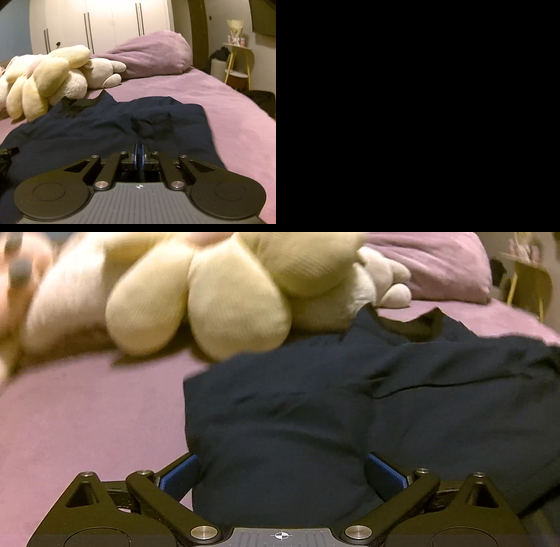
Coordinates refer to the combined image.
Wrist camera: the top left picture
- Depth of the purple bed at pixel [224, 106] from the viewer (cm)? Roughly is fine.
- 28 cm.
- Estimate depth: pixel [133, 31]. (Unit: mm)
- 1550 mm.
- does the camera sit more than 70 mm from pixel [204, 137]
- Yep.
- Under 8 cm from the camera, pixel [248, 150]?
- Nope.
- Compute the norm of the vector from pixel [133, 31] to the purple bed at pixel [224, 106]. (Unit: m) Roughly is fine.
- 1.78 m.
